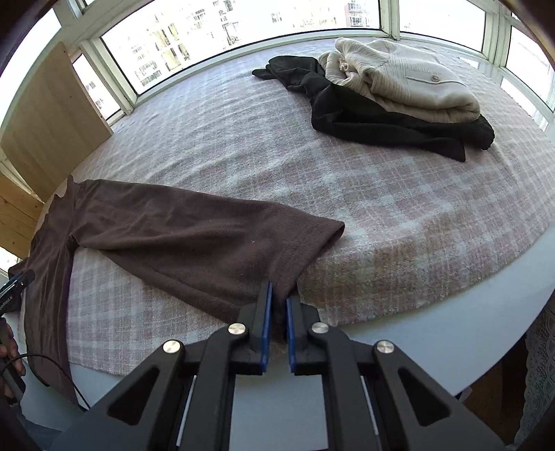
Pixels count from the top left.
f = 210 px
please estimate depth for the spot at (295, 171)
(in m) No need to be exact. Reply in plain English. The spot at (295, 171) appears at a camera distance of 0.21m.
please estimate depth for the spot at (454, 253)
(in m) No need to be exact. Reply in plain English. The spot at (454, 253) appears at a camera distance of 0.13m.
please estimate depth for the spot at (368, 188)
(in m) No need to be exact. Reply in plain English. The spot at (368, 188) appears at a camera distance of 0.18m.
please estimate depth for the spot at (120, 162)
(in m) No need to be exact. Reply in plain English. The spot at (120, 162) appears at a camera distance of 0.33m.
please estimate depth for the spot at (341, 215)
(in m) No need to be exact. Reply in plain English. The spot at (341, 215) appears at a camera distance of 0.18m.
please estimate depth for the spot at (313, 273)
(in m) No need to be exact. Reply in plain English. The spot at (313, 273) appears at a camera distance of 0.14m.
